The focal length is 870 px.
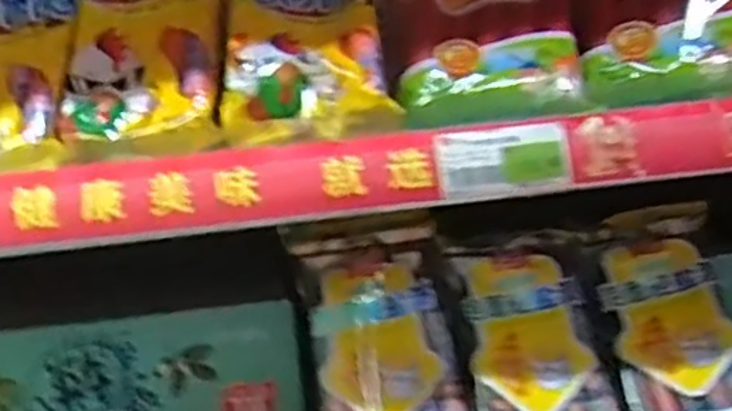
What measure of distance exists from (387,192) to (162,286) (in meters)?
0.454

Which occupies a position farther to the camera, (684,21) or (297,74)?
(684,21)

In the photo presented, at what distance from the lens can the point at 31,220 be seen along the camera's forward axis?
501mm

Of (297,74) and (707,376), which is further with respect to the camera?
(707,376)

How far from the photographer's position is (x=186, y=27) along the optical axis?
24.04 inches

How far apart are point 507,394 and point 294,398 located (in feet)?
0.576

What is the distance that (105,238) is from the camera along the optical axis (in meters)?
0.508

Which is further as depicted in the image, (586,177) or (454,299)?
(454,299)

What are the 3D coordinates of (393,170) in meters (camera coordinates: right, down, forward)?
(0.016, -0.021, 0.530)

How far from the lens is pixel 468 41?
0.603 m

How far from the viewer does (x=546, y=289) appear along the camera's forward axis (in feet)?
2.115

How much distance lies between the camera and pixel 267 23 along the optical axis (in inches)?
23.78

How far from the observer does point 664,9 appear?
62.9 cm

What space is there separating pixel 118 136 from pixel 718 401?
449 mm

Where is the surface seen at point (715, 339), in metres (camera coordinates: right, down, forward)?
(0.246, 0.095, 0.629)

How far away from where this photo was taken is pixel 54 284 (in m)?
0.894

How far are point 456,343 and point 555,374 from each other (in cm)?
7.1

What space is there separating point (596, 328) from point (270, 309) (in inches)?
9.61

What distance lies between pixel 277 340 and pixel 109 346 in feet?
0.430

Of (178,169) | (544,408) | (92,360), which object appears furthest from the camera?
(92,360)

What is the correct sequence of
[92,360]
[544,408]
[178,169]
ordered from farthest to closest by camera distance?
[92,360] > [544,408] > [178,169]

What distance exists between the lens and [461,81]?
593mm

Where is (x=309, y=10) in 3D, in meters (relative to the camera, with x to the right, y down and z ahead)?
(-0.041, -0.140, 0.630)
